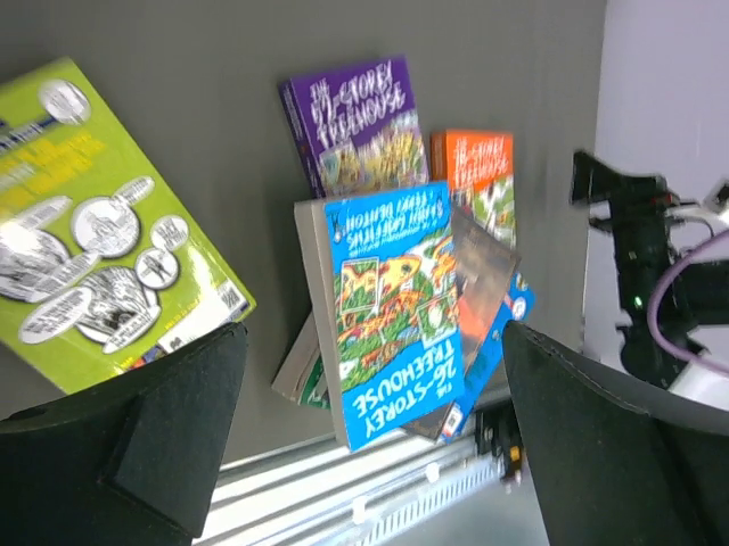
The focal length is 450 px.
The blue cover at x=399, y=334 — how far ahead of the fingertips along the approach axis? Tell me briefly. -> Still 11.4 cm.
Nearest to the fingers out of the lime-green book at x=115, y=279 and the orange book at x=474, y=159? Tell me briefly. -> It would be the lime-green book.
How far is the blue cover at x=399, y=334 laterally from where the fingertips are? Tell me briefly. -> About 2.1 cm to the right.
